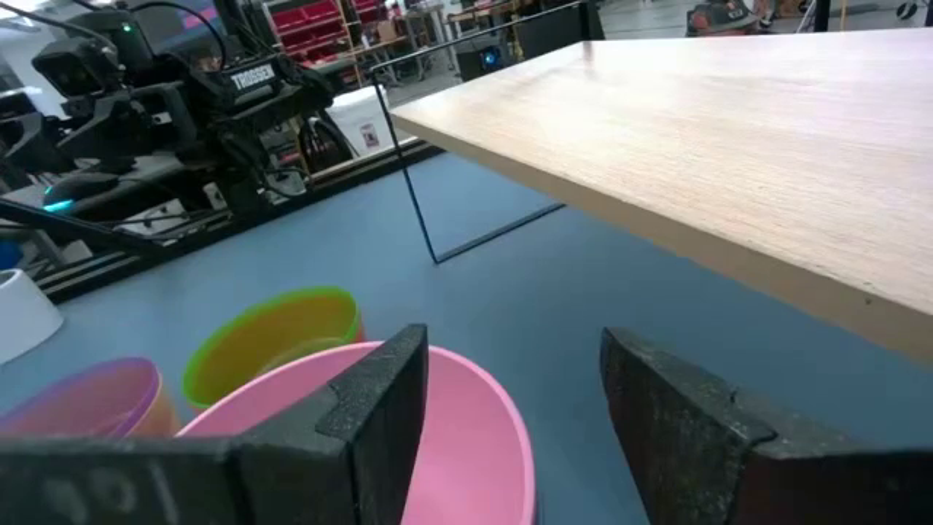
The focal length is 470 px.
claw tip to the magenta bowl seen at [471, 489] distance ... 136 mm.
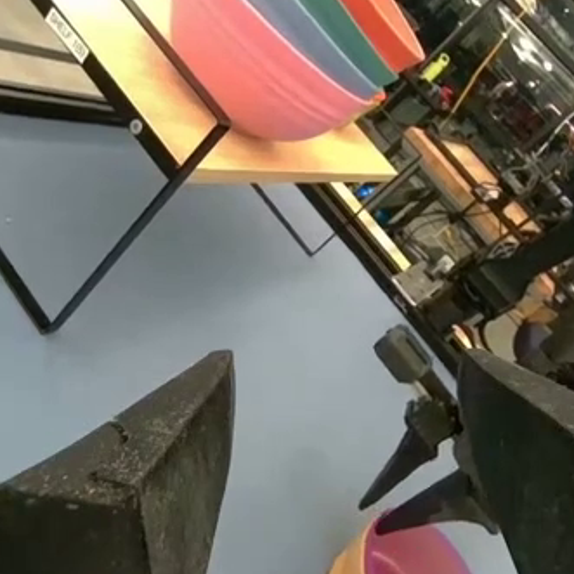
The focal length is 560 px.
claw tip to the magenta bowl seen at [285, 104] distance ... 254 mm.
